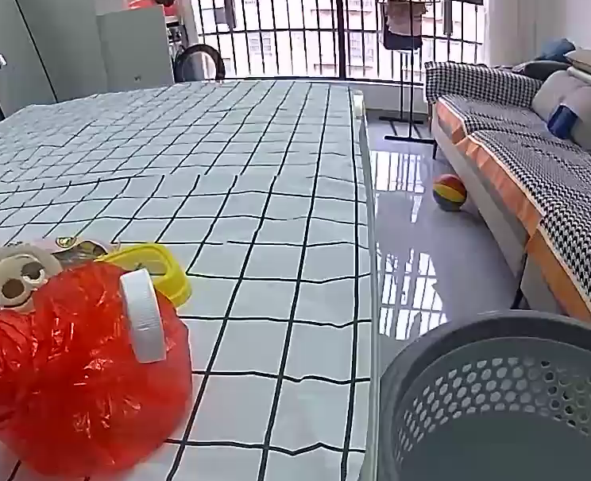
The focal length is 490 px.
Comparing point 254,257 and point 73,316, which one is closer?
point 73,316

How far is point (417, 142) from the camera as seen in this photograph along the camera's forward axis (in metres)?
3.34

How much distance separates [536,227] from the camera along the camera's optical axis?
4.123 ft

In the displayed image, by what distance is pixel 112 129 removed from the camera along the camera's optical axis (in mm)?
745

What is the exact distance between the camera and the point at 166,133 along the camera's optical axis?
68.8 cm

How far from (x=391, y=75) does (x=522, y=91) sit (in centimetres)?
151.3

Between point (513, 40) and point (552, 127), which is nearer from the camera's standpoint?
point (552, 127)

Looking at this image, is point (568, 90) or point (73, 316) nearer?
point (73, 316)

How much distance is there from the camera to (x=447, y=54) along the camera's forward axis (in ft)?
12.56

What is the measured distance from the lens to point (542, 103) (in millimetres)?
2451

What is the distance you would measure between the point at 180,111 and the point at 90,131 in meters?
0.15

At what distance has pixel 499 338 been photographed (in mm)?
342

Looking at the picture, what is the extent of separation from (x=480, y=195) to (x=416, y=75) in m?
2.26

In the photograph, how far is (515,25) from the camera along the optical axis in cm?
324.1

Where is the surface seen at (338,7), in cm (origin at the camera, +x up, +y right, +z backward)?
(196.0, 42.0, -373.6)

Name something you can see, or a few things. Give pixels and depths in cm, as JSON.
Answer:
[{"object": "grey perforated bin", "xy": [561, 470], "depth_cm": 34.5}, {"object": "bag", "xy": [85, 389], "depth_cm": 17.4}, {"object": "ball", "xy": [450, 192], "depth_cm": 228.2}]

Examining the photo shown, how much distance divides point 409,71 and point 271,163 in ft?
12.03

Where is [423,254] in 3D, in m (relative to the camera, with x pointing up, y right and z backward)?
(-0.036, 0.516, -1.931)
